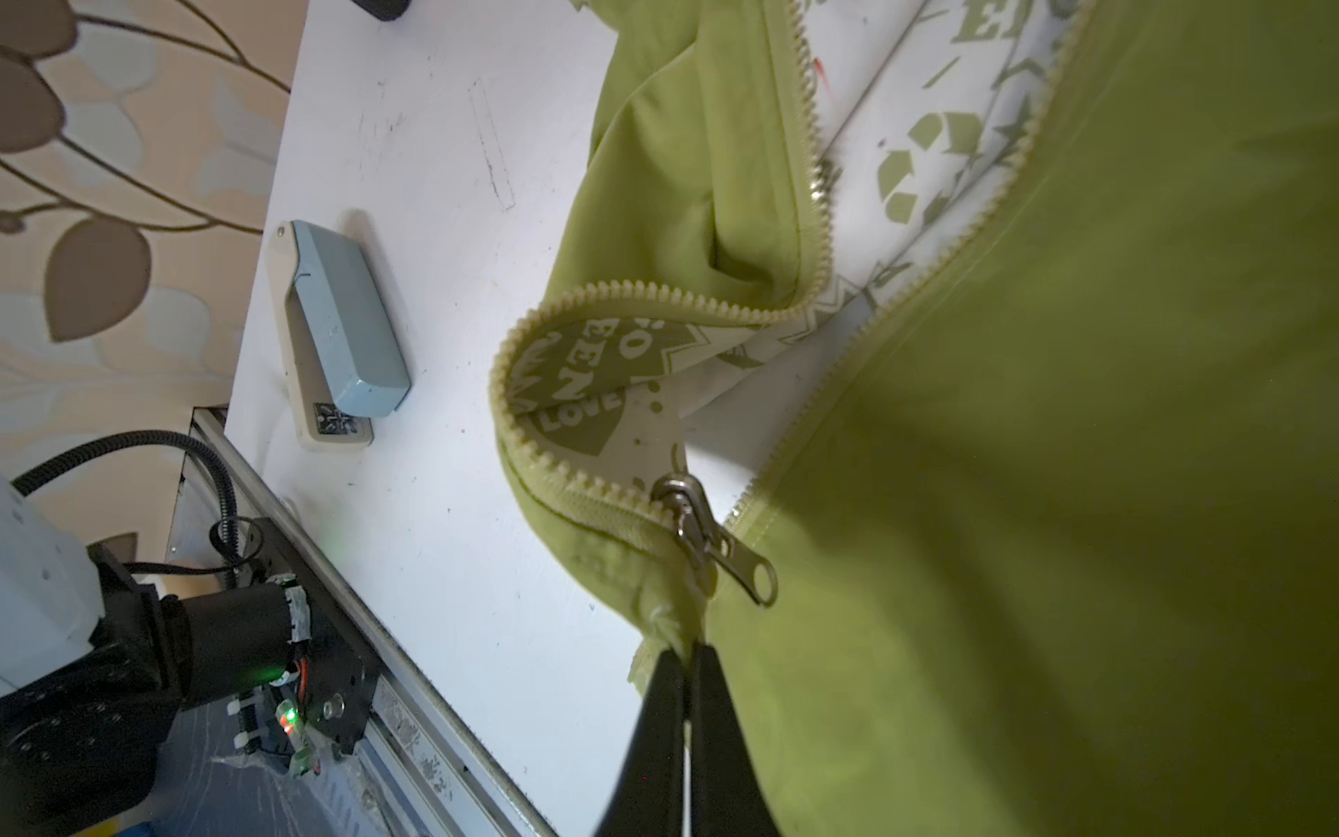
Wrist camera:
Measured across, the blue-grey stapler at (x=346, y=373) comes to 0.071m.
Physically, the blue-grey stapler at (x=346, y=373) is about 0.145m in length.
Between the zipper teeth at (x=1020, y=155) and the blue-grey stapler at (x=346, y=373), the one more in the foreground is the zipper teeth.
